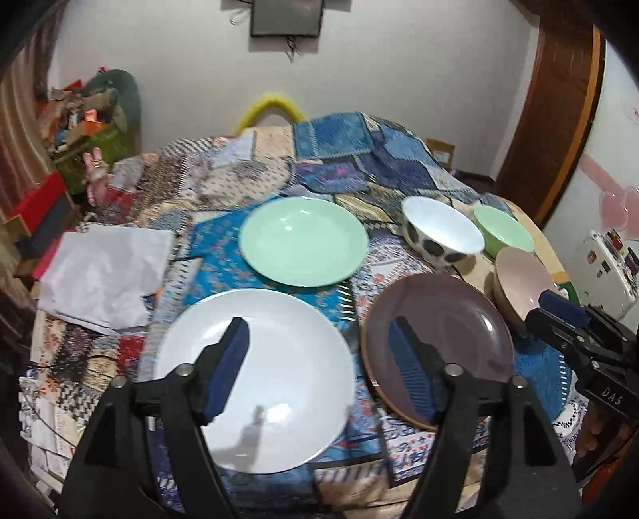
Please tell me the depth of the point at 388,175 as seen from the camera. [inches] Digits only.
22.4
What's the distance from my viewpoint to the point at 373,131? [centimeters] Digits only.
73.5
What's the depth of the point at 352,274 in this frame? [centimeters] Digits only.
32.7
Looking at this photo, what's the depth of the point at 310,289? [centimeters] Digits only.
30.5
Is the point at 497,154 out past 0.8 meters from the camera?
Yes.
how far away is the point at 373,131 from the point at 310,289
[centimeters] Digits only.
66.2
